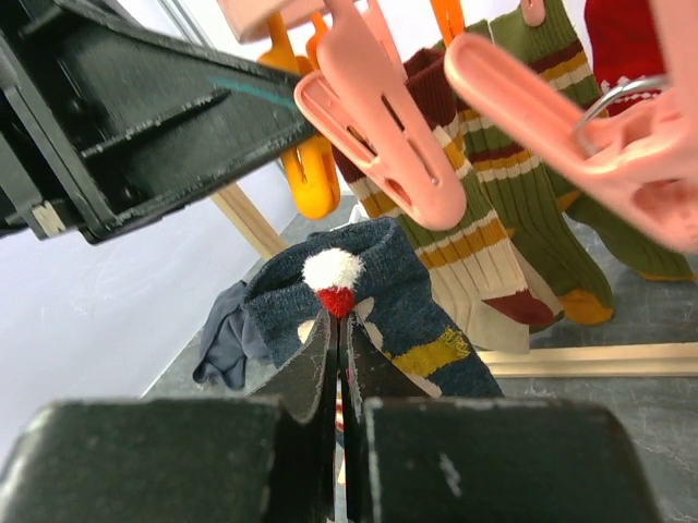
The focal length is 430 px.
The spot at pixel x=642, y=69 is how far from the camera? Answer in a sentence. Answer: The distance from the camera to the spot at pixel x=642, y=69 comes out to 30.3 cm.
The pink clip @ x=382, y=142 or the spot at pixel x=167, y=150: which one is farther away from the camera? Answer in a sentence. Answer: Of the pink clip @ x=382, y=142 and the spot at pixel x=167, y=150, the camera is farther from the spot at pixel x=167, y=150.
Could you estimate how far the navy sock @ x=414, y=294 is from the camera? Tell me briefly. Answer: The depth at the navy sock @ x=414, y=294 is 15.9 cm.
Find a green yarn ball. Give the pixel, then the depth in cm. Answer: I'd need a view that shows the green yarn ball, and this one doesn't.
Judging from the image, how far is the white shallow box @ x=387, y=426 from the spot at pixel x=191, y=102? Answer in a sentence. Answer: The camera can't see the white shallow box from here.
